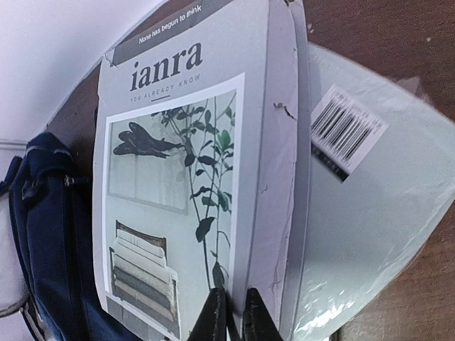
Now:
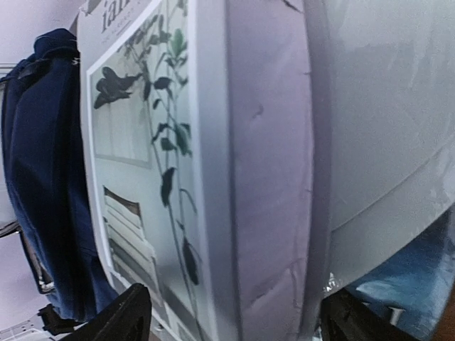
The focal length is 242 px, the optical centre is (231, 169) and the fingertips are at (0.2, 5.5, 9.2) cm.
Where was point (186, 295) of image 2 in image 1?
out of view
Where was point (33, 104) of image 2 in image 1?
[41, 229]
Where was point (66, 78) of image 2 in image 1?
[63, 200]
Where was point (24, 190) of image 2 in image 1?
[48, 302]
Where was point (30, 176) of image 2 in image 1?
[51, 291]
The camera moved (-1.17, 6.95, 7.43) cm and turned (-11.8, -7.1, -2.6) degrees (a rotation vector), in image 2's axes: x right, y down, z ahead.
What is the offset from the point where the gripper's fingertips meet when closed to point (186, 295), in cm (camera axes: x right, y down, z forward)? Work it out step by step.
Match in image 1: out of view, so can't triangulate
Estimated depth ≈ 8.1 cm
Right of the camera ≈ -1.7 cm
Down from the camera ≈ 4.7 cm
From the fingertips = (right, down, depth) - fingertips = (-1.7, 4.7, 8.1) - (0.2, 5.5, 9.2) = (-1.9, -0.8, -1.1) cm
Would closing now pinch that exact spot? maybe
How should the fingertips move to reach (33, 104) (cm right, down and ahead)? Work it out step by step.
Match in image 1: (41, 229)
Lens distortion: too large to triangulate
Estimated depth ≈ 16.3 cm
Right of the camera ≈ -18.1 cm
Down from the camera ≈ -5.9 cm
From the fingertips = (right, down, depth) - fingertips = (-18.1, -5.9, 16.3) - (0.2, 5.5, 9.2) = (-18.3, -11.4, 7.1) cm
Would closing now pinch that exact spot? no
